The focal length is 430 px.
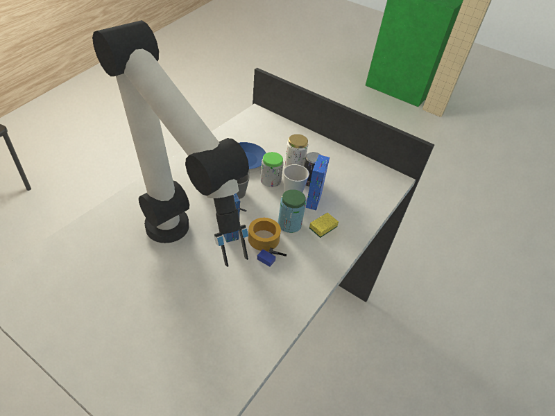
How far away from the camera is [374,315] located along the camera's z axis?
229.1 centimetres

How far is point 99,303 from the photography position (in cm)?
120.6

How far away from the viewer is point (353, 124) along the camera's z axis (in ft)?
5.73

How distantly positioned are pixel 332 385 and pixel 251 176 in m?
1.08

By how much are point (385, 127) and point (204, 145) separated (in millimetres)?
891

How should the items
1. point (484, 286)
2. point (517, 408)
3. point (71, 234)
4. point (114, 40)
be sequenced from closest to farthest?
point (114, 40)
point (71, 234)
point (517, 408)
point (484, 286)

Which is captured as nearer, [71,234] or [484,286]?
[71,234]

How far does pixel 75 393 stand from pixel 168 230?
523mm

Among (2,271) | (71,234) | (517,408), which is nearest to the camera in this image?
(2,271)

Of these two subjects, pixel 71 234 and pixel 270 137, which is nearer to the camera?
pixel 71 234

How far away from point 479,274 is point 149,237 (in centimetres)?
201.4

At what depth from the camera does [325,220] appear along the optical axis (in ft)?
4.83

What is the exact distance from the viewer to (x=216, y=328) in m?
1.18

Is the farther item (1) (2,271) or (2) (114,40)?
(1) (2,271)

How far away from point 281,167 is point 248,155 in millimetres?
224

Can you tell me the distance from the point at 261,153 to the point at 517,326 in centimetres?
171.6

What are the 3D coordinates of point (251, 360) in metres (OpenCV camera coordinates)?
(-0.068, 0.401, 1.129)

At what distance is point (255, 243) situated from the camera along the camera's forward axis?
1.38 m

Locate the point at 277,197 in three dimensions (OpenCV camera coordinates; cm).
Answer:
(0.1, -3.7, 157.2)

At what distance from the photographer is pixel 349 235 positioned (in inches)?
57.98

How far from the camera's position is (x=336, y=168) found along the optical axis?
5.645ft

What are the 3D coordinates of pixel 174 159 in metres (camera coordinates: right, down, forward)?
(-0.401, -0.188, 1.671)

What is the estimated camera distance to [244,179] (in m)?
1.55
